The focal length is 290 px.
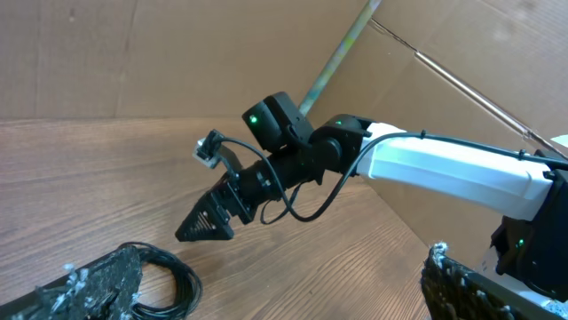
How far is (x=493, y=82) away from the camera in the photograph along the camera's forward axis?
789 mm

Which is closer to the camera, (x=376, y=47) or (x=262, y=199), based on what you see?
(x=262, y=199)

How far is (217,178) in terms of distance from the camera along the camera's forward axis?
71.5 cm

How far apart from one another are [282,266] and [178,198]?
0.26 meters

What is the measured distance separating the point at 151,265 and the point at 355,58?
93.0cm

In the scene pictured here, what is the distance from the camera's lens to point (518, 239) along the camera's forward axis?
0.30 m

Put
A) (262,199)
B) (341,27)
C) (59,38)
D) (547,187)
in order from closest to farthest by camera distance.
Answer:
(547,187) < (262,199) < (59,38) < (341,27)

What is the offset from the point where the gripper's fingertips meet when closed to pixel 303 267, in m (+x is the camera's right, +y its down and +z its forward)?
(0.042, 0.203, 0.546)

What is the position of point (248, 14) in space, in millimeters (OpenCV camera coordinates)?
(-90, -364, 718)

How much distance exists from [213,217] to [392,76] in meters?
0.83

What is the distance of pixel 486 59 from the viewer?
2.599 feet

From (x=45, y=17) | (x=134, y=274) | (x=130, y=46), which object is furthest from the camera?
(x=130, y=46)

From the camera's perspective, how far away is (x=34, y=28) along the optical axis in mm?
487

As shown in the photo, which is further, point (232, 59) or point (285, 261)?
point (232, 59)

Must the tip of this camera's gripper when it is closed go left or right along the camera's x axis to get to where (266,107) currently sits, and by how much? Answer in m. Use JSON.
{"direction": "left", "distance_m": 0.023}

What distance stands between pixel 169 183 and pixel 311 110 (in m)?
0.73

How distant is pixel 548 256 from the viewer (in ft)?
0.91

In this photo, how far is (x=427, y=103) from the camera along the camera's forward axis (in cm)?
90.7

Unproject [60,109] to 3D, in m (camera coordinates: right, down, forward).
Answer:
(-0.475, -0.107, 0.605)

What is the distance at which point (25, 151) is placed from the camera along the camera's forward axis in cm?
52.3

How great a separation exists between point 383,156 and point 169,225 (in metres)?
0.42

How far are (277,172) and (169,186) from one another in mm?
332

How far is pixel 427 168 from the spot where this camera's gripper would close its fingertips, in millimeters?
278

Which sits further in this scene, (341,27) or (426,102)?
(341,27)

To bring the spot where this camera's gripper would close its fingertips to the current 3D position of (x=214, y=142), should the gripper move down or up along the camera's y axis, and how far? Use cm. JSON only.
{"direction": "up", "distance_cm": 5.9}

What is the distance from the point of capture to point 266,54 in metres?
0.85

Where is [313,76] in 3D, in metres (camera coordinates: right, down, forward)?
(0.108, -0.312, 1.078)
